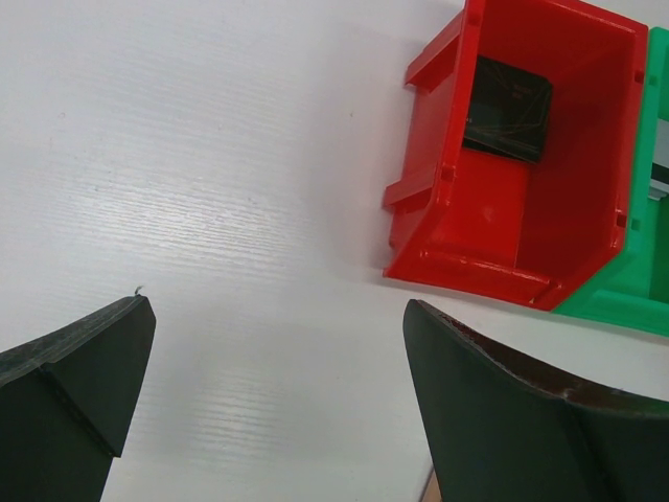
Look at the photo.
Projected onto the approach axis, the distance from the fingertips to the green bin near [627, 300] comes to 8.4 centimeters.
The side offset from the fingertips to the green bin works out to 22.5 centimeters to the right.
